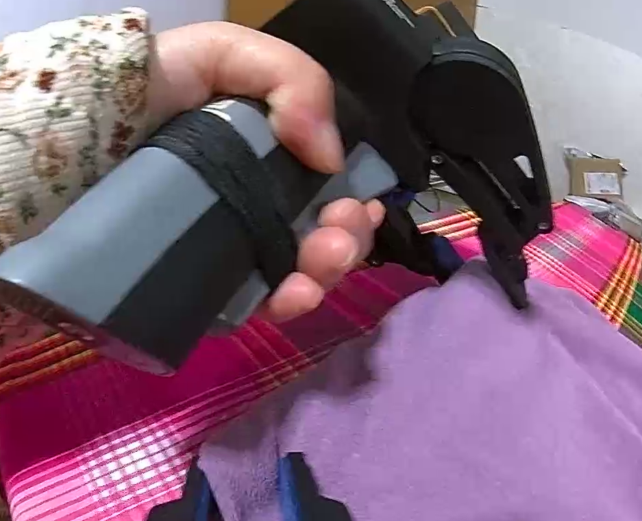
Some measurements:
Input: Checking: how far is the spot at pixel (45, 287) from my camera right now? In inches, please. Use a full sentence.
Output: The distance between the lens and the spot at pixel (45, 287) is 2.4 in.
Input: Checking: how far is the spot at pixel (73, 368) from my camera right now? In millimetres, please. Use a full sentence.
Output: The spot at pixel (73, 368) lies at roughly 155 mm from the camera.
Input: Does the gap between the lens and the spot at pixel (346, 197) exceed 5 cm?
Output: Yes
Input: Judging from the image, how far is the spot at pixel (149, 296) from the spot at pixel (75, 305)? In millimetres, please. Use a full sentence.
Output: Going straight from the spot at pixel (149, 296) to the spot at pixel (75, 305) covers 15 mm.
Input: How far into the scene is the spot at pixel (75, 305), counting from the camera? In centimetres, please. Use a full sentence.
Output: The depth of the spot at pixel (75, 305) is 6.5 cm.
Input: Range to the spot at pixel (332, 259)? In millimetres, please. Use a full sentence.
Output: The camera sees the spot at pixel (332, 259) at a depth of 109 mm.
